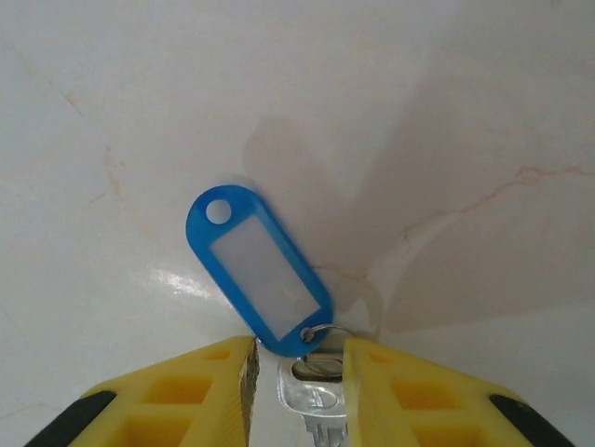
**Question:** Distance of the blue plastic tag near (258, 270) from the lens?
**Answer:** 10.2 centimeters

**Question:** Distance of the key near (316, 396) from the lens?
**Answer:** 10.1 centimeters

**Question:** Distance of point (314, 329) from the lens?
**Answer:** 9.8 centimeters

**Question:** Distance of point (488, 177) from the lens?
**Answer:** 8.5 centimeters

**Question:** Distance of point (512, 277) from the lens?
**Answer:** 8.8 centimeters

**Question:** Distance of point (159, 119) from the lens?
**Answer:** 10.0 centimeters

